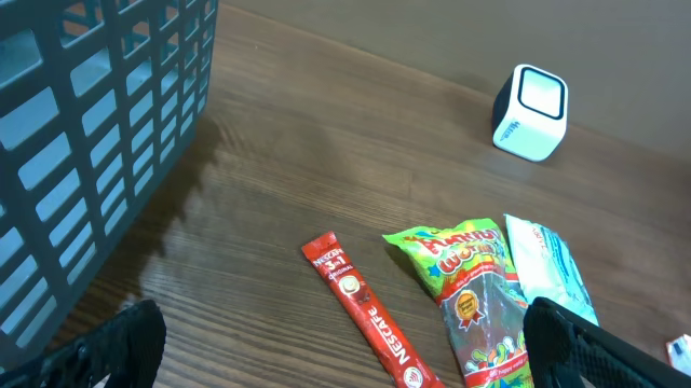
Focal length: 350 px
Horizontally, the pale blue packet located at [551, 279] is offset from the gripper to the right.
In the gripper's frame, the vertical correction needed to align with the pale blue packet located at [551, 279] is 149 millimetres down.
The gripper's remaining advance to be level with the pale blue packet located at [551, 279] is 195 millimetres.
